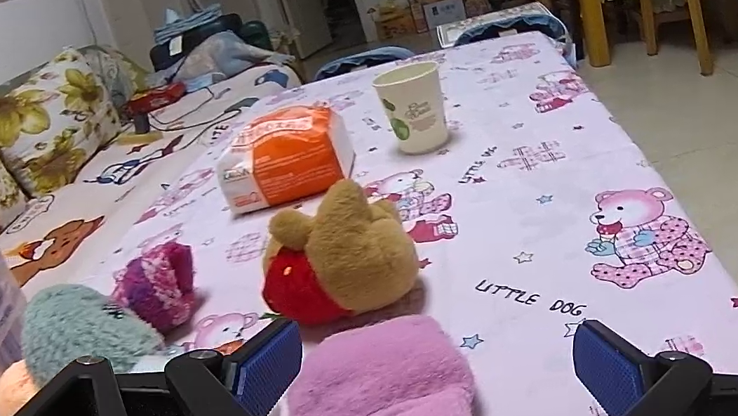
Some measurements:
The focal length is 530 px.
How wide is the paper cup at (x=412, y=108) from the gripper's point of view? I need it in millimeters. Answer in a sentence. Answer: The real width of the paper cup at (x=412, y=108) is roughly 52 millimeters.
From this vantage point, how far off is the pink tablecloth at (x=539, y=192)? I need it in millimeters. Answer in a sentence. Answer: The camera sees the pink tablecloth at (x=539, y=192) at a depth of 355 millimeters.
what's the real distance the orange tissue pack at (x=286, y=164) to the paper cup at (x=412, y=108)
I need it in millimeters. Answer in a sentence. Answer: Measured in 3D, the distance from the orange tissue pack at (x=286, y=164) to the paper cup at (x=412, y=108) is 119 millimeters.
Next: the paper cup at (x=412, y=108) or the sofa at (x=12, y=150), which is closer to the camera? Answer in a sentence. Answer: Looking at the paper cup at (x=412, y=108) and the sofa at (x=12, y=150), what sits nearer the lens is the paper cup.
